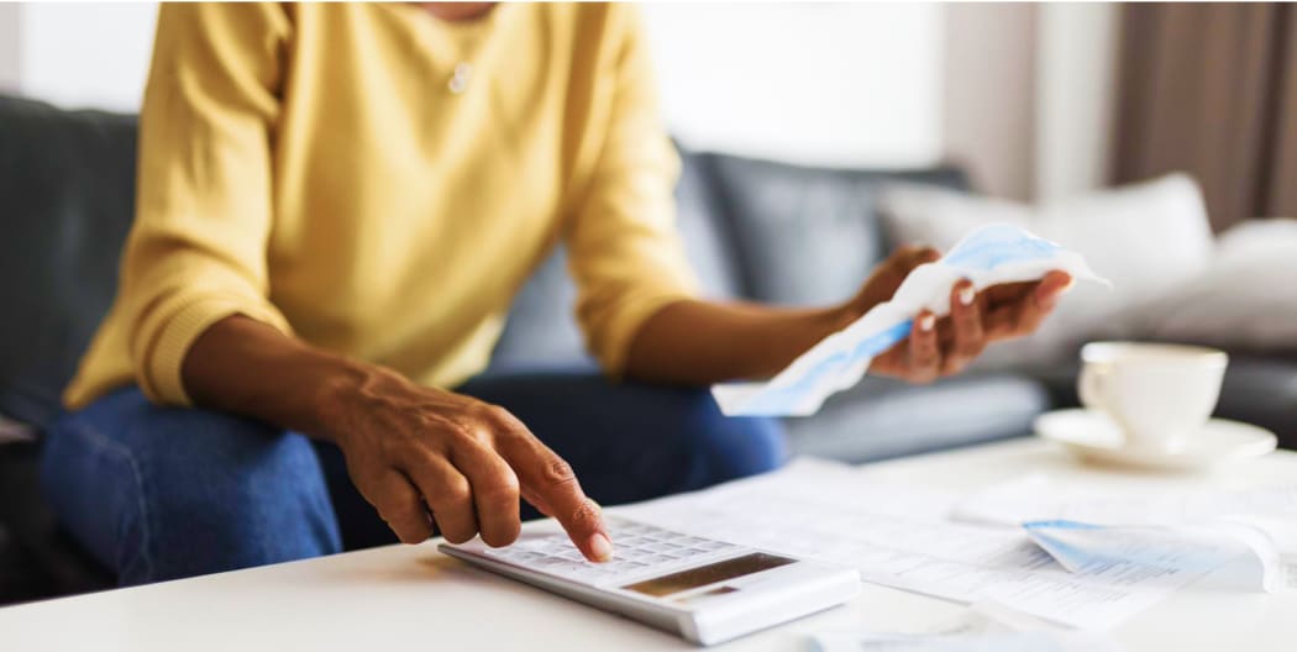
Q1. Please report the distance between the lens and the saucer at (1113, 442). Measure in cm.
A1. Approximately 96.5 centimeters.

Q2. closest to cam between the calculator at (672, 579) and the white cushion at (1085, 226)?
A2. The calculator is closer.

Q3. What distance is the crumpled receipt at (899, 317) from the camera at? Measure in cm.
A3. Somewhere near 80.0 centimeters.

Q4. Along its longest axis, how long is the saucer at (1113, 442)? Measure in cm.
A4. close to 14.9 centimeters

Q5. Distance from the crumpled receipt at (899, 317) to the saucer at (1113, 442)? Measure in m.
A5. Close to 0.243 meters.

